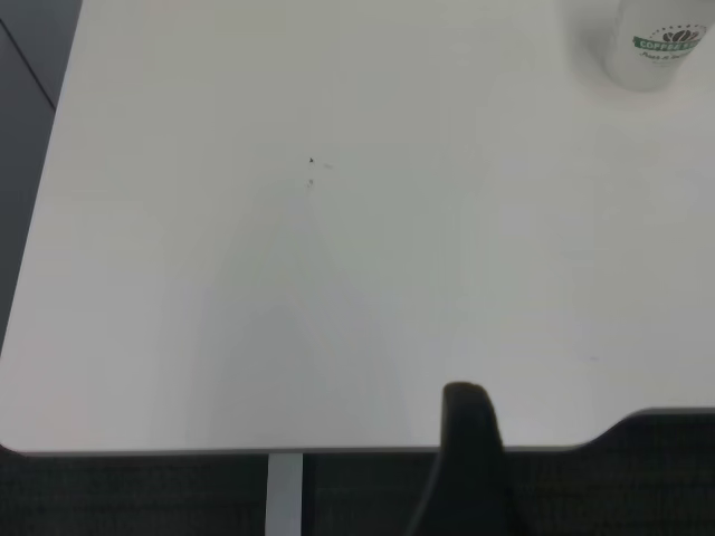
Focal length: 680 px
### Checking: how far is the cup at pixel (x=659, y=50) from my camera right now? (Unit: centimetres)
roughly 55.1 centimeters

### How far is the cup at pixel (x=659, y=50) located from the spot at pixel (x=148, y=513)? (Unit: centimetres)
roughly 110.2 centimeters

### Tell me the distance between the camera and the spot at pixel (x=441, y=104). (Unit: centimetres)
roughly 58.5 centimeters

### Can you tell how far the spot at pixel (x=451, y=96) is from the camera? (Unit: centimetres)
roughly 58.8 centimeters

